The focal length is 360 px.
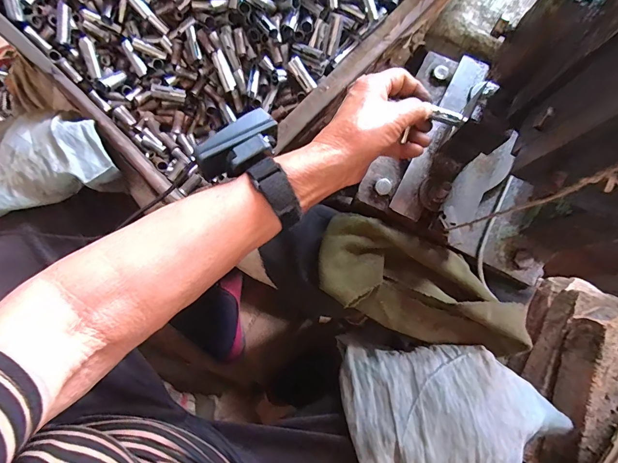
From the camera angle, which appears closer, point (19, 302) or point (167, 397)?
point (19, 302)

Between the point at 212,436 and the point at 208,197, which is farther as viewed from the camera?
the point at 212,436

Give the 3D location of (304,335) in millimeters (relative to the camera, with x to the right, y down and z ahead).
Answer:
(-11, 229, 780)

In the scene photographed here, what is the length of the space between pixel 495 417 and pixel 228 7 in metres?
0.489

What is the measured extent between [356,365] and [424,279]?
0.121 m

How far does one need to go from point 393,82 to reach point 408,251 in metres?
0.169

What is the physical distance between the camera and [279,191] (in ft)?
0.872

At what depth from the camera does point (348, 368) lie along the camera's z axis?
0.393 meters

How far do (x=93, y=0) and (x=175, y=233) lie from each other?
32.5 cm

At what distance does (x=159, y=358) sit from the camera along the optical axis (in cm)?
76.3

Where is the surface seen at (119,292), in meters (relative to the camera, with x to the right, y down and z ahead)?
(-0.123, 0.040, 0.230)

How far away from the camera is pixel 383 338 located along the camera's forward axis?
1.358 feet

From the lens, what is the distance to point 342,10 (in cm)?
38.1

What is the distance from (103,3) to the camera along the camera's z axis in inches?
15.55

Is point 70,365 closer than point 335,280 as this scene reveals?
Yes

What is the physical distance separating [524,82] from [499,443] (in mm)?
320

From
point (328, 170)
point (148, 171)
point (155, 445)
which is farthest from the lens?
point (148, 171)

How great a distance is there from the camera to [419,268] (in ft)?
1.289

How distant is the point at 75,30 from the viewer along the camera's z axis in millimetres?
383

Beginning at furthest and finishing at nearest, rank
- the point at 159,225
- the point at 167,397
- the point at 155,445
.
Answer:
the point at 167,397 > the point at 155,445 > the point at 159,225

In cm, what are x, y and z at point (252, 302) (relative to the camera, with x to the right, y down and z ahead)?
(-12.7, 16.2, 80.5)

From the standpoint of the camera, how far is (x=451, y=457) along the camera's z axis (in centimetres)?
33.1

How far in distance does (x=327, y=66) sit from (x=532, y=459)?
1.792 feet
